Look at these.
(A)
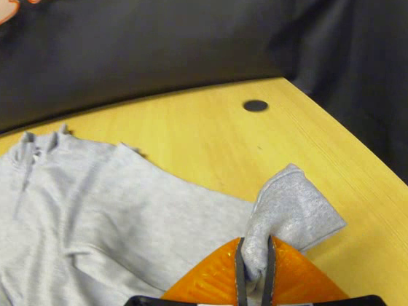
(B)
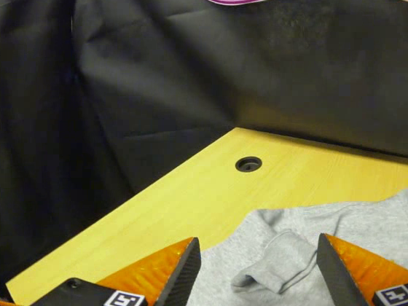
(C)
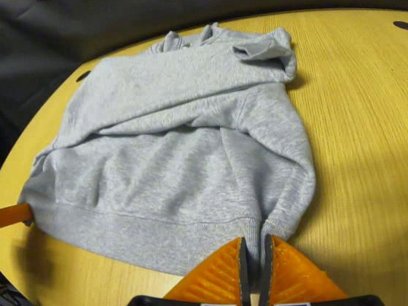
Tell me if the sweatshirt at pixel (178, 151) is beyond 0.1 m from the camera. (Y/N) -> Y
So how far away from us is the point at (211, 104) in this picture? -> 0.241 m
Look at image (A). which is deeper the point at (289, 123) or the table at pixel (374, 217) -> the point at (289, 123)
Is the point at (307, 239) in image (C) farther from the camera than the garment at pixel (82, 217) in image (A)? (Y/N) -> N
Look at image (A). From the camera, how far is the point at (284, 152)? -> 0.355 m
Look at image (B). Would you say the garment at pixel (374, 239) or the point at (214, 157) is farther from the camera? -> the point at (214, 157)
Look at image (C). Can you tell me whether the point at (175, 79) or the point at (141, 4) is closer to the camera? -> the point at (175, 79)
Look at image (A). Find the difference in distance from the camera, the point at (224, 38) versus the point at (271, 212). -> 0.335 m
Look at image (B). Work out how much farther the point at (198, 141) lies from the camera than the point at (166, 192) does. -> 0.150 m
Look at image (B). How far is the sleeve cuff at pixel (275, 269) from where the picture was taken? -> 0.221 m
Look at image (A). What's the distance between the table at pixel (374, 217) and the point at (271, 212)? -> 0.192 m
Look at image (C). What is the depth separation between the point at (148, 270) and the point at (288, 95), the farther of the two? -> 0.074 m
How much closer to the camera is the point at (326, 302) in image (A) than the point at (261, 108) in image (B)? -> 0.403 m
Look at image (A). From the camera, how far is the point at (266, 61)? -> 0.553 m
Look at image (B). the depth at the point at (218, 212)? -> 0.358 m
